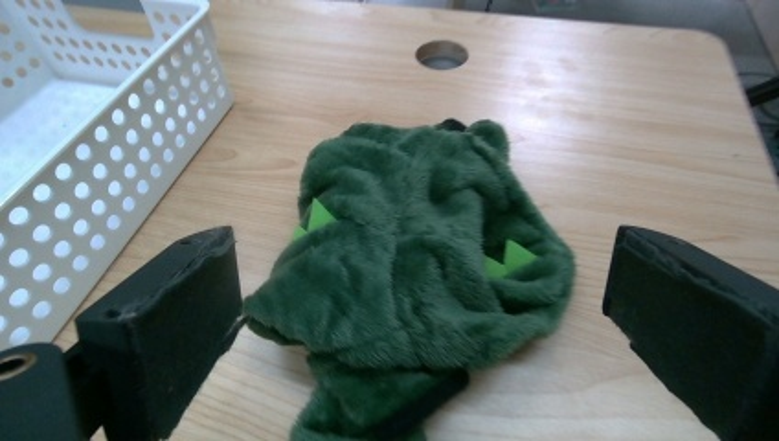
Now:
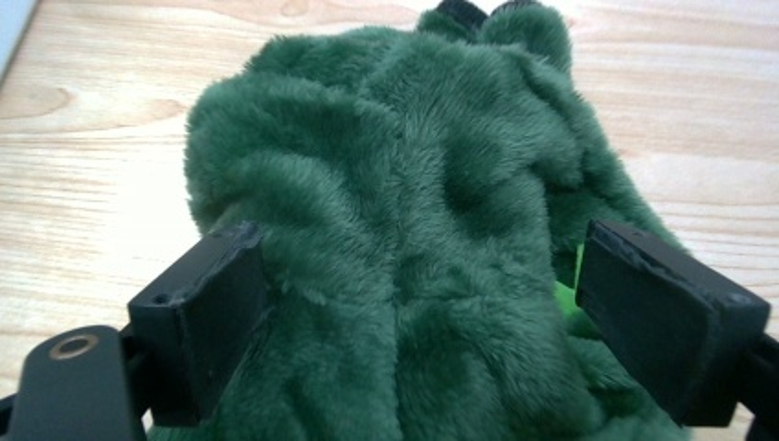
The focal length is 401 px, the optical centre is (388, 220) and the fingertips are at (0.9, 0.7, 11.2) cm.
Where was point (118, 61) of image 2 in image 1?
[264, 139]
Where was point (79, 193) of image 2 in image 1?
[233, 199]
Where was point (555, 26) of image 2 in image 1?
[499, 131]
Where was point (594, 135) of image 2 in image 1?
[510, 178]
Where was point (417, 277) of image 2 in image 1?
[409, 226]
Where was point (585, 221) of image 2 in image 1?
[511, 228]
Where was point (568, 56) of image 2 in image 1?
[506, 146]
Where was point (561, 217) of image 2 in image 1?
[497, 226]
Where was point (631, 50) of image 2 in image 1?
[557, 155]
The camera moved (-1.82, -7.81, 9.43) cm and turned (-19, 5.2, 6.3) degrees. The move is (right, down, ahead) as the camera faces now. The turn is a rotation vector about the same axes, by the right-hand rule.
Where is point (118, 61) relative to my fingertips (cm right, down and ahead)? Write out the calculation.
Match in image 1: (264, 139)
Lens distortion: small
Without the rotation = (264, 139) rotated by (19, -5.2, -6.3) degrees = (185, -2)
Parallax in x = 185 - 118 = 67 px
Pixels from centre = 185 - 388 = -203 px
Depth = (focal length * move right - pixels from centre * move ahead) / parallax = (401 * (-1.82) - (-203) * 9.43) / 67 = (-729.82 - (-1914.29)) / 67 = 1184.47 / 67 = 17.7 cm
Right of the camera ≈ -12.1 cm
Down from the camera ≈ -7.0 cm
From the fingertips = (right, down, depth) - fingertips = (-12.1, -7.0, 17.7) - (0.9, 0.7, 11.2) = (-13.0, -7.7, 6.5) cm
Would the fingertips close on that exact spot? no
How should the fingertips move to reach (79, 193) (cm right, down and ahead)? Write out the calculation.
Match in image 1: (233, 199)
Lens distortion: small
Without the rotation = (233, 199) rotated by (19, -5.2, -6.3) degrees = (167, 76)
Parallax in y = 76 - 193 = -117 px
Pixels from centre = 76 - 220 = -144 px
Depth = (focal length * move down - pixels from centre * move ahead) / parallax = (401 * (-7.81) - (-144) * 9.43) / (-117) = (-3131.81 - (-1357.92)) / (-117) = -1773.89 / (-117) = 15.2 cm
Right of the camera ≈ -11.9 cm
Down from the camera ≈ -1.0 cm
From the fingertips = (right, down, depth) - fingertips = (-11.9, -1.0, 15.2) - (0.9, 0.7, 11.2) = (-12.8, -1.7, 4.0) cm
Would the fingertips close on that exact spot? no
